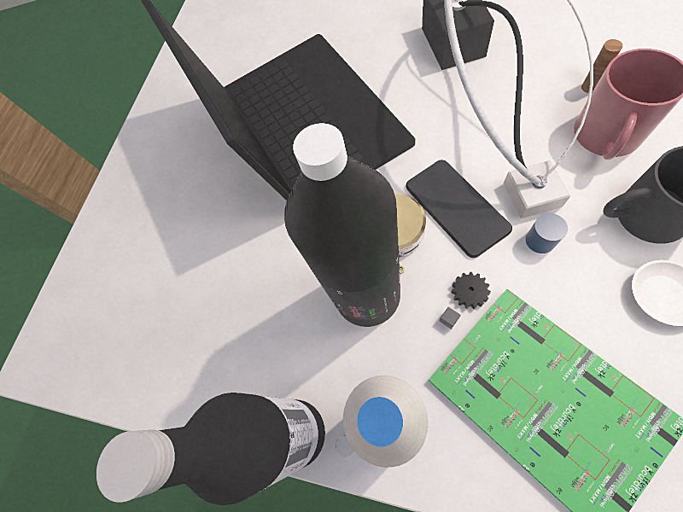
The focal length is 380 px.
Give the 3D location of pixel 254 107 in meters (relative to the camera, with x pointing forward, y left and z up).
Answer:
(0.649, 0.147, 0.251)

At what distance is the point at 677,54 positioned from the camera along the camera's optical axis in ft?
1.884

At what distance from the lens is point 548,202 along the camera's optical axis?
0.487 m

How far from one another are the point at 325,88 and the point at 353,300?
420mm

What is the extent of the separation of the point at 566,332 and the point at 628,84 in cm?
35.1

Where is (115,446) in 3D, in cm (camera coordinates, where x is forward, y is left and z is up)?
(18.7, 11.0, -9.3)

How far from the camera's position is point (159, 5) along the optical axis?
7.086 feet

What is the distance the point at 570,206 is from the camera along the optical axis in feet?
1.677

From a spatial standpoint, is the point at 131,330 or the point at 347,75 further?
the point at 347,75

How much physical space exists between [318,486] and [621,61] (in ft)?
3.999

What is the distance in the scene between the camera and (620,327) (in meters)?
0.447

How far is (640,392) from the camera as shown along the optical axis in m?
0.410

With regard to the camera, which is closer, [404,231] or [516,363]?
[516,363]

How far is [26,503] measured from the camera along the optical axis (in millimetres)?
1254

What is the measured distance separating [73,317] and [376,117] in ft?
1.792

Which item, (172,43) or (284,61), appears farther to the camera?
(284,61)

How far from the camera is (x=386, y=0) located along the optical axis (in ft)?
2.348
